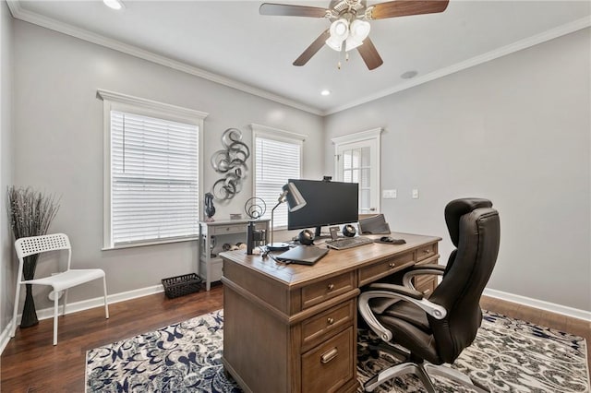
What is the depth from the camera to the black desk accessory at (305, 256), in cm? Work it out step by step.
Opposite edges: (276, 255), (324, 256)
Actual size parallel to the image plane ≈ 28.9 cm
Size in the image = sqrt((324 - 276)^2 + (256 - 255)^2) = 48 px
Focal length ≈ 250 px
Depth = focal length * actual size / size in the image = 250 * 28.9 / 48 = 150.5 cm
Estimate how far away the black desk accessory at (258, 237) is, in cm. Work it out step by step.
Opposite edges: (254, 220), (252, 254)
Actual size parallel to the image plane ≈ 22.2 cm
Size in the image = sqrt((254 - 252)^2 + (254 - 220)^2) = 34 px
Depth = focal length * actual size / size in the image = 250 * 22.2 / 34 = 163.2 cm
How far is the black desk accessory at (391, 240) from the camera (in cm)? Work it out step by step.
Opposite edges: (374, 239), (405, 243)
Actual size parallel to the image plane ≈ 24.6 cm
Size in the image = sqrt((405 - 374)^2 + (243 - 239)^2) = 31 px
Depth = focal length * actual size / size in the image = 250 * 24.6 / 31 = 198.4 cm
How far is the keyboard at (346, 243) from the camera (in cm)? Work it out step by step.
Opposite edges: (325, 244), (373, 241)
Actual size parallel to the image plane ≈ 36.2 cm
Size in the image = sqrt((373 - 325)^2 + (244 - 241)^2) = 48 px
Depth = focal length * actual size / size in the image = 250 * 36.2 / 48 = 188.5 cm
